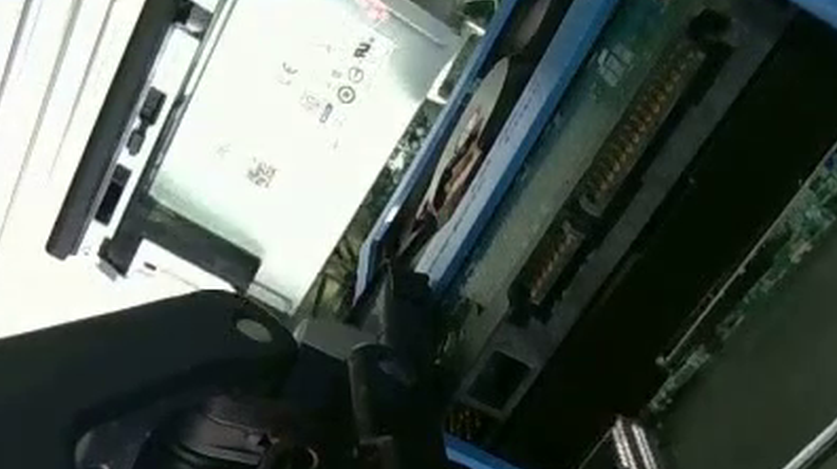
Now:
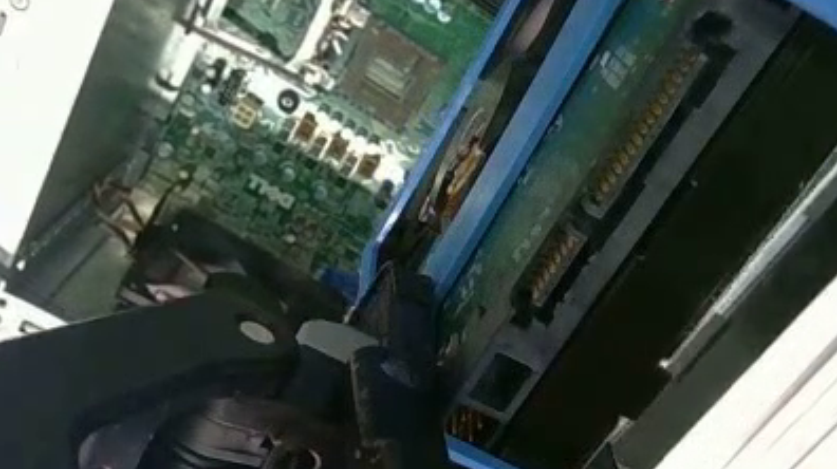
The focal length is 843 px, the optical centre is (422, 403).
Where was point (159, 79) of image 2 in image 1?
hidden
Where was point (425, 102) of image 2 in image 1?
hidden
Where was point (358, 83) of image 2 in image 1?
hidden
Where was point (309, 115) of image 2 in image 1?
hidden
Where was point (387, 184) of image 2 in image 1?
hidden
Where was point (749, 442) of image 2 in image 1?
out of view
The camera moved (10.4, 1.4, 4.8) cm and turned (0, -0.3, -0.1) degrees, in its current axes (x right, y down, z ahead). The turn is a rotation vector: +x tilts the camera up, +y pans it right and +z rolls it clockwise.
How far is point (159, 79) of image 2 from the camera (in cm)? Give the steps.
In image 1: hidden, so can't triangulate
Estimated depth ≈ 41.4 cm
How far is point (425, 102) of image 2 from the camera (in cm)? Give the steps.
In image 1: hidden, so can't triangulate
Estimated depth ≈ 41.9 cm
